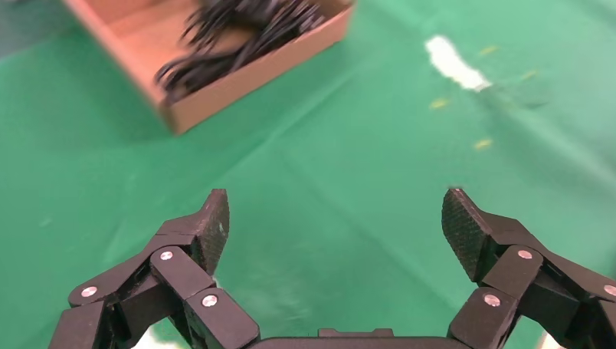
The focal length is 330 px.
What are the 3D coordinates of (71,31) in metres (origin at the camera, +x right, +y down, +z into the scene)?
(-0.256, -0.154, 0.366)

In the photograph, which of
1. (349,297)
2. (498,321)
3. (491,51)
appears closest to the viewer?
(498,321)

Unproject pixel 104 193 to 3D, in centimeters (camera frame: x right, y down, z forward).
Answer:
(-18.1, 1.7, 29.9)

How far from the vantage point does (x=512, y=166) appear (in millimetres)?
360

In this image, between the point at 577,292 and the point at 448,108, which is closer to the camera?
the point at 577,292

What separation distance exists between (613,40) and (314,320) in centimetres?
55.7

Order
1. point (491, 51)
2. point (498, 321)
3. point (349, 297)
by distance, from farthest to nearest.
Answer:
point (491, 51)
point (349, 297)
point (498, 321)

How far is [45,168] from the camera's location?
30.1 cm

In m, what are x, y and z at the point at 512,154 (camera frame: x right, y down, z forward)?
(0.230, -0.022, 0.367)

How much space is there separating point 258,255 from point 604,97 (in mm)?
471

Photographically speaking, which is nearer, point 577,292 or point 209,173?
point 577,292

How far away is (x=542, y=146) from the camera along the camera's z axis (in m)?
0.38

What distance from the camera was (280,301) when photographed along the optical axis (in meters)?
0.28

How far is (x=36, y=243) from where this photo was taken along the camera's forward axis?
276 mm

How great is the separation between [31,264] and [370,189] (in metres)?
0.30

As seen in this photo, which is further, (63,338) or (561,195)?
(561,195)

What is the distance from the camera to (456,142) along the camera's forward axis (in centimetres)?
36.5

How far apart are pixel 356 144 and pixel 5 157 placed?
12.76 inches

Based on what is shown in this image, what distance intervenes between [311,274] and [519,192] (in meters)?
0.24

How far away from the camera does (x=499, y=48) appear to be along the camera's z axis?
1.406 feet

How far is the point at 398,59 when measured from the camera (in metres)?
0.40

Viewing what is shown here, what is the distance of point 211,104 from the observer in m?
0.33

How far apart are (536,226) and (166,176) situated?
1.223 ft
